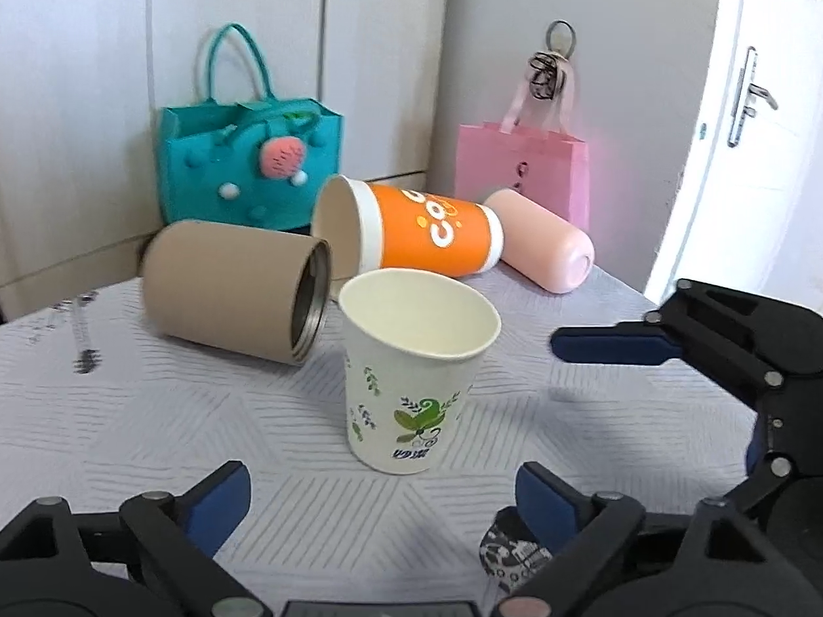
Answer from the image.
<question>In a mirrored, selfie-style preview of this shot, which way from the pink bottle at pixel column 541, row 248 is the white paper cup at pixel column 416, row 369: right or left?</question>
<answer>right</answer>
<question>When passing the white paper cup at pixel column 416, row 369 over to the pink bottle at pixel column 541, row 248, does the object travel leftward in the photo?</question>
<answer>no</answer>
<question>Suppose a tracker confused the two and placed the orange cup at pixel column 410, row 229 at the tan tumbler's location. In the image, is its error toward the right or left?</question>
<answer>left</answer>
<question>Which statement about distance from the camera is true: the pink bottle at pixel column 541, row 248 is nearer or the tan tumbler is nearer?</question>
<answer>the tan tumbler is nearer</answer>
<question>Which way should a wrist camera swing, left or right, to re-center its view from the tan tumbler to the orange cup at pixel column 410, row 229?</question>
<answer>right</answer>
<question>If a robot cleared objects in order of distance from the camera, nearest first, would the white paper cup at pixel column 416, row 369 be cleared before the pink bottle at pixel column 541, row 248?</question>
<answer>yes</answer>
